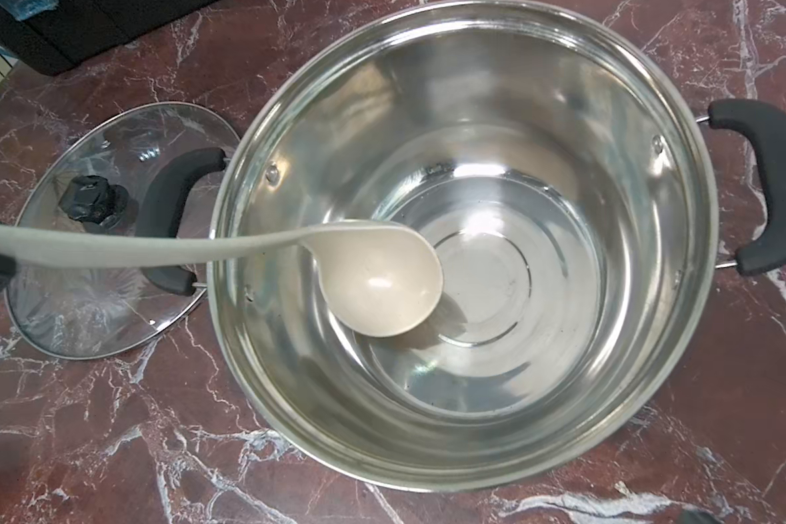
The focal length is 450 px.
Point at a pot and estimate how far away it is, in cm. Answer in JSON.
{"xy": [483, 123], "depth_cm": 32.2}
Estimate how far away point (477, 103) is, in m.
0.31
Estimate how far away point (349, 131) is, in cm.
30.7
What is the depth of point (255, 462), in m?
0.32
